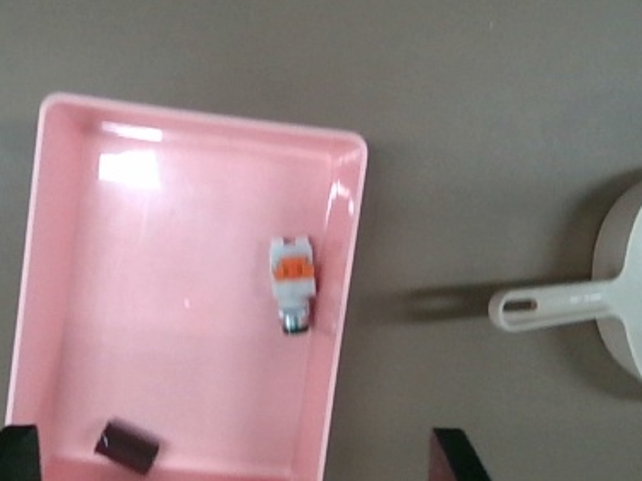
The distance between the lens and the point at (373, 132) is 23.6 inches.
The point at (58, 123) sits 19.5 inches from the camera.
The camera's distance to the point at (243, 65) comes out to 22.7 inches.
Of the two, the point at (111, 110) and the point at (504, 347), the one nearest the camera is the point at (111, 110).
